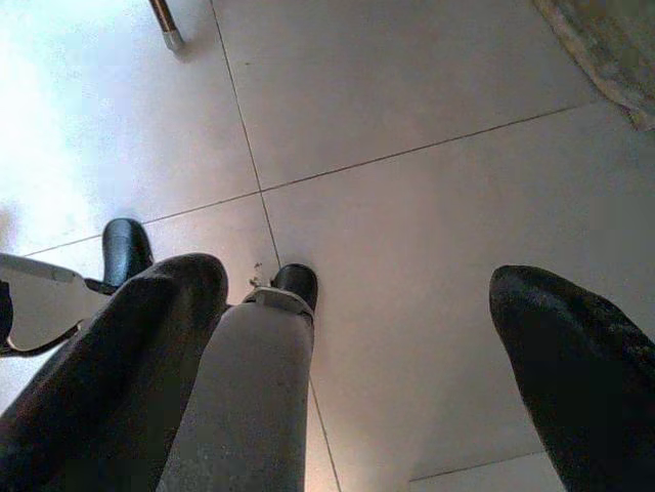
I'd like the distance from the camera to point [574, 314].
1) 4.7 in 2) 2.8 in
2)

Determine the distance from point [574, 314] to the tiled floor located at [410, 154].
1) 22.0 in 2) 46.0 in
1)

Tell me the distance between point [439, 272] and point [330, 224].
1) 3.0 in 2) 7.0 in 3) 2.0 in 4) 4.6 in
2)

If I'm looking through this camera, how far away is point [330, 224]?
1) 24.3 in 2) 13.3 in
1)

